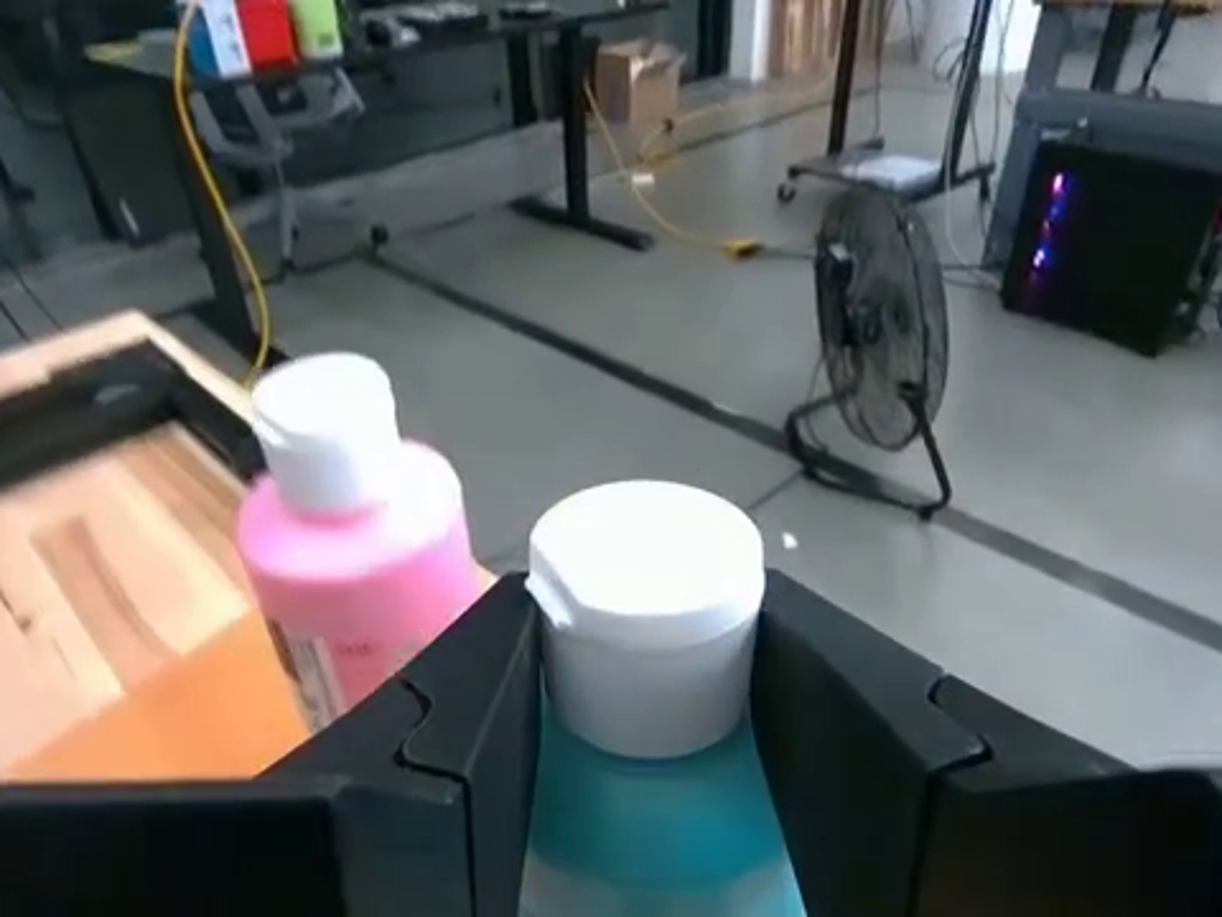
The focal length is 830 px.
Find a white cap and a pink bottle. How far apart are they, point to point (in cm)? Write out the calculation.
White cap: at (322, 403), depth ≈ 16.4 cm
Pink bottle: at (357, 551), depth ≈ 16.6 cm
Gap across the image ≈ 3.0 cm
Depth gap = 16.6 - 16.4 = 0.2 cm
Distance = √(gap across the image² + depth gap²) = √(3.0² + 0.2²) = 3.0 cm
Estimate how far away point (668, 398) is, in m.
2.081
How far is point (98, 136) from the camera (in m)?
2.989
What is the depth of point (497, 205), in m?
3.358
